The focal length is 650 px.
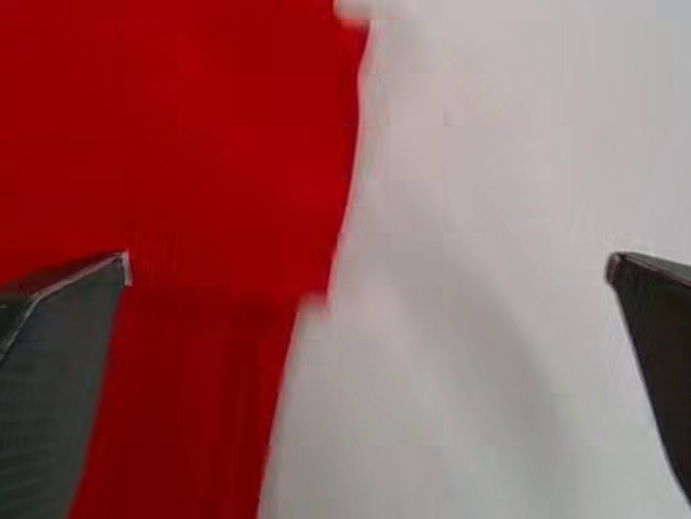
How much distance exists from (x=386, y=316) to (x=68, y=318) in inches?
3.67

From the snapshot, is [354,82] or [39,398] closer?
[39,398]

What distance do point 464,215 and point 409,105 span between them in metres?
0.035

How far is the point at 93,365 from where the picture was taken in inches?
3.51

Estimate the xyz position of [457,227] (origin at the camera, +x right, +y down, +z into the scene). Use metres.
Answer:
(0.028, -0.008, 0.168)

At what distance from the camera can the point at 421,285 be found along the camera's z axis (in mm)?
164

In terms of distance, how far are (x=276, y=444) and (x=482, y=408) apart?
4.7 cm

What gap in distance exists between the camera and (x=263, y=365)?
0.520ft

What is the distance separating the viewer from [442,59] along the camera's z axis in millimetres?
182

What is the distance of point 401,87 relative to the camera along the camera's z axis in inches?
7.09

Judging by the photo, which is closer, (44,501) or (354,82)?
(44,501)

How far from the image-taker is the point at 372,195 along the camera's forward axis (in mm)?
171

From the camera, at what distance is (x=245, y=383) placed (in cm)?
15.7

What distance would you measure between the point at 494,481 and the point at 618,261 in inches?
2.50

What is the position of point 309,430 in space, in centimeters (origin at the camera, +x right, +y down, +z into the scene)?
(-0.8, 3.8, 15.5)

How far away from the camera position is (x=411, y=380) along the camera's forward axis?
0.515 feet

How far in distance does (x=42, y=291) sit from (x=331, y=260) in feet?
0.322

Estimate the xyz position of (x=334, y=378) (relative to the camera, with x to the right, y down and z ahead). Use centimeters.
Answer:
(-0.3, 2.7, 15.8)

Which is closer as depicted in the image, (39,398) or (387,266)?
(39,398)

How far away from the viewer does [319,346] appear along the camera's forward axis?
16.1cm

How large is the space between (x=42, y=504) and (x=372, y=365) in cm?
9.4
